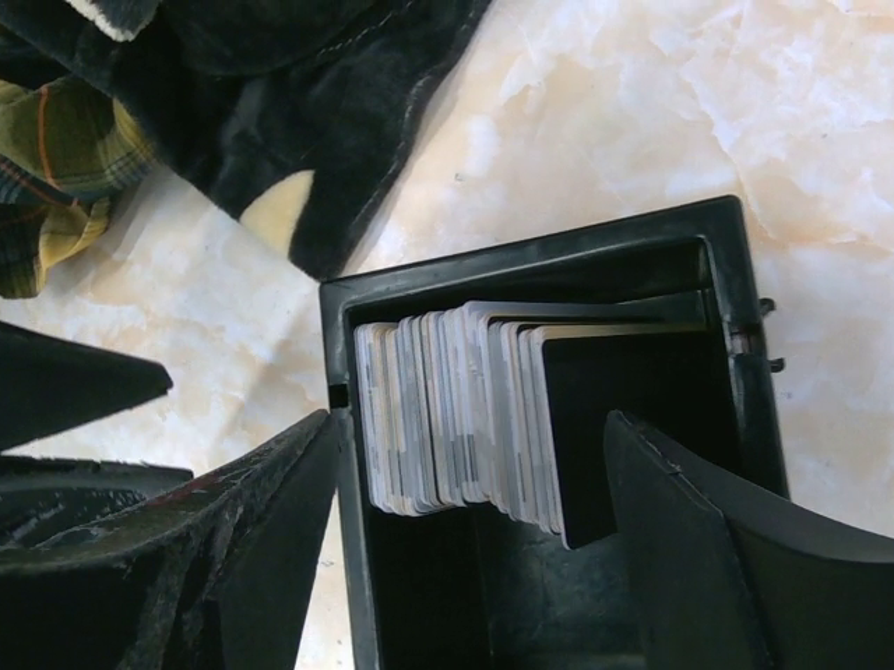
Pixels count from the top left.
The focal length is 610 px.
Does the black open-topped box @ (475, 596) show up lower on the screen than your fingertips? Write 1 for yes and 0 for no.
1.
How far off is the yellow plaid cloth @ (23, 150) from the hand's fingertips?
23.4 centimeters.
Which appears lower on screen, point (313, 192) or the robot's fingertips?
The robot's fingertips.
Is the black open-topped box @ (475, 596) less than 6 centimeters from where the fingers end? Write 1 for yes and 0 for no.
0
